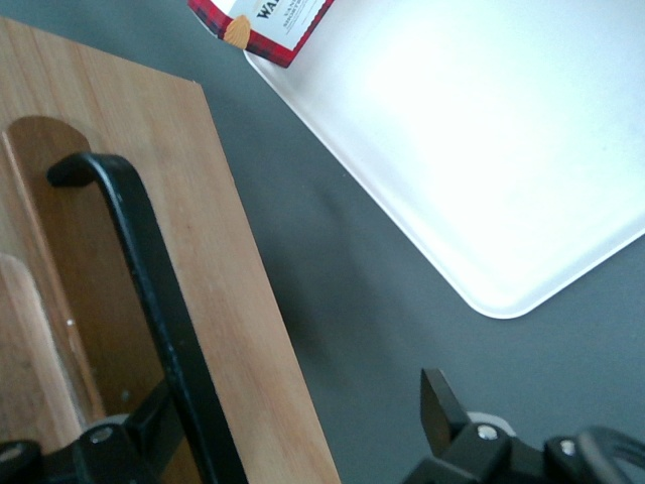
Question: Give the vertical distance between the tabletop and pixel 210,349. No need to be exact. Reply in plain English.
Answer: It's 24 cm up.

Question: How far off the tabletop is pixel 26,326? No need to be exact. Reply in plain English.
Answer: Its height is 29 cm.

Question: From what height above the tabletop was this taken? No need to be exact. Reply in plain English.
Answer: It's 36 cm up.

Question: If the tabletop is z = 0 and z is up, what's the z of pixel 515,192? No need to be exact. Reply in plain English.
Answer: It's 0 cm up.

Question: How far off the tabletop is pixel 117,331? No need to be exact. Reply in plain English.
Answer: It's 27 cm up.

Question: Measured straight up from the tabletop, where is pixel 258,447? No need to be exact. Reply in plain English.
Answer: It's 23 cm up.

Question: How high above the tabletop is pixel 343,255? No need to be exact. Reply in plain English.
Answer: Its height is 0 cm.

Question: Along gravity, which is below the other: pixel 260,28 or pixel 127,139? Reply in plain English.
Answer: Pixel 260,28 is lower.

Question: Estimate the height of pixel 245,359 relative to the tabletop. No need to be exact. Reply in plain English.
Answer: It's 22 cm up.

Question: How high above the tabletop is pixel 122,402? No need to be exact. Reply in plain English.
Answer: Its height is 28 cm.

